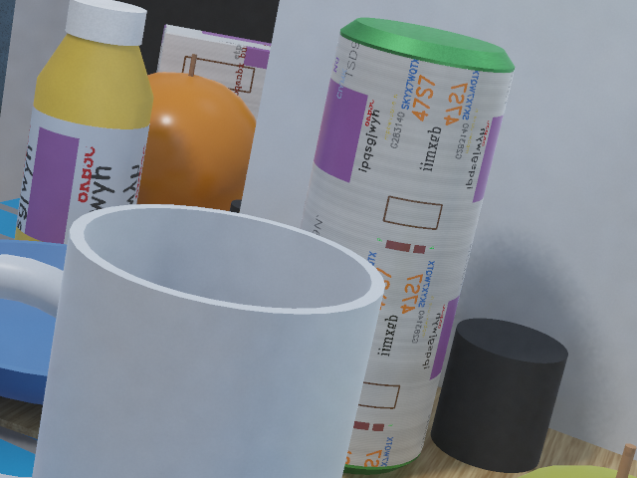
* **estimated depth of the cylinder at (498, 394):** 40.4 centimeters
* **measured depth of the can at (405, 204):** 36.1 centimeters
* **the bottle at (87, 121) observed depth:** 48.2 centimeters
* **the point at (480, 225) minus the point at (94, 450) depth:** 19.6 centimeters
* **distance from the bottle at (87, 121) to the can at (405, 204):** 17.0 centimeters
